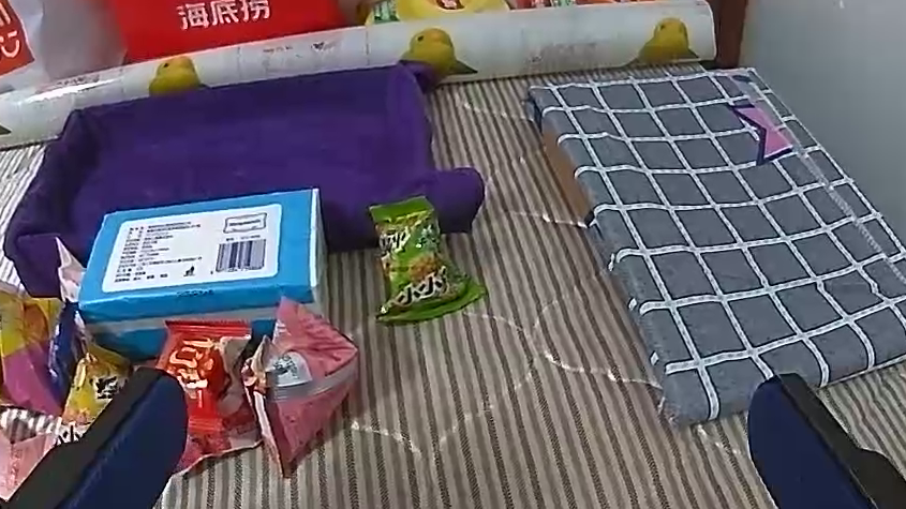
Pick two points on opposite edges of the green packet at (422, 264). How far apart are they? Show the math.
Actual size ≈ 7.7 cm
Edge pixels: (408, 198), (434, 316)
Apparent size = √((434 - 408)² + (316 - 198)²) = 121 px
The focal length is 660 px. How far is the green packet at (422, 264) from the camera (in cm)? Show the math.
Distance from the camera = focal length · actual size / apparent size = 660 · 7.7 / 121 = 42.0 cm
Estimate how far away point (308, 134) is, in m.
0.573
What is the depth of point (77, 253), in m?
0.409
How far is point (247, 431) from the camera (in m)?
0.334
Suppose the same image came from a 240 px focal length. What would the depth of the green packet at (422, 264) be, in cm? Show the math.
Distance from the camera = focal length · actual size / apparent size = 240 · 7.7 / 121 = 15.3 cm
